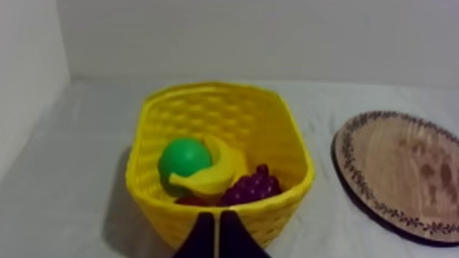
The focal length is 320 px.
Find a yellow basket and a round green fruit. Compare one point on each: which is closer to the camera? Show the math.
Yellow basket: at (179, 113), depth ≈ 46.1 cm
Round green fruit: at (183, 159), depth ≈ 39.9 cm
Depths: 39.9 < 46.1
Closer to the camera: round green fruit
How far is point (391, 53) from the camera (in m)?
0.647
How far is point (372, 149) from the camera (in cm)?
49.6
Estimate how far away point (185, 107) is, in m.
0.460
